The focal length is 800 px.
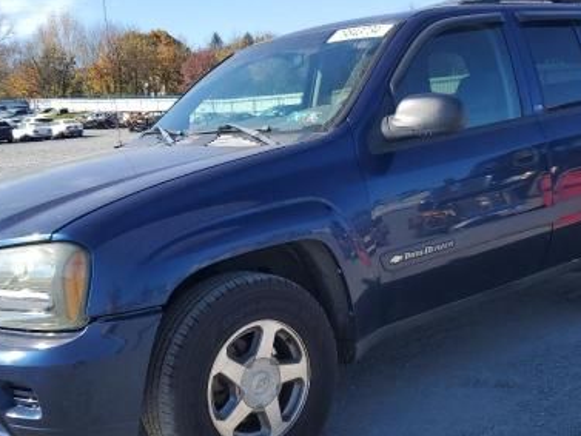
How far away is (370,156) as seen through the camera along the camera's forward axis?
351 cm

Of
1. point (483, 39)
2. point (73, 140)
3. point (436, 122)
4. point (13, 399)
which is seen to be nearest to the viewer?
point (13, 399)

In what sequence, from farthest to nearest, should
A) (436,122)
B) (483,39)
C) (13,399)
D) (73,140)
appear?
(73,140) → (483,39) → (436,122) → (13,399)

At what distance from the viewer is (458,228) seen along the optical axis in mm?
3776

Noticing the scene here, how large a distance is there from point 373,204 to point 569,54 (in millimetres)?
1961

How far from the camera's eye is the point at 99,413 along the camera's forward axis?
2759 mm

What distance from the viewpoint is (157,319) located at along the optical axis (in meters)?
2.84

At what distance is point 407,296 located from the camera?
12.0 ft

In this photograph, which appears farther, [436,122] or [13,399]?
[436,122]

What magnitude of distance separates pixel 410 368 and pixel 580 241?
4.03 feet

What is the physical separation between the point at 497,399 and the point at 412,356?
0.76 metres

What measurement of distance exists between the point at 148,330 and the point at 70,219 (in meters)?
0.48

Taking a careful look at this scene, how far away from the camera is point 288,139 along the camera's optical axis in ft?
11.5

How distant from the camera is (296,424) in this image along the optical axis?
3.25 m

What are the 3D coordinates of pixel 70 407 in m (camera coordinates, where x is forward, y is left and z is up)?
(2.71, 0.76, -0.65)

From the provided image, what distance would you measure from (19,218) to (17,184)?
68 centimetres

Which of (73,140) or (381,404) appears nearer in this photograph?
(381,404)

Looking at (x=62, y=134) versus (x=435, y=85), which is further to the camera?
(x=62, y=134)

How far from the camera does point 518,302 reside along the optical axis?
18.0ft

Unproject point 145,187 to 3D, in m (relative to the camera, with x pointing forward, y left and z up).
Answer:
(3.06, 0.55, 0.12)

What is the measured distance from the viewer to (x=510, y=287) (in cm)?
418

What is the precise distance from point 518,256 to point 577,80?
1.20 meters

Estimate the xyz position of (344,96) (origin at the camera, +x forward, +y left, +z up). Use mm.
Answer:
(3674, -247, 554)
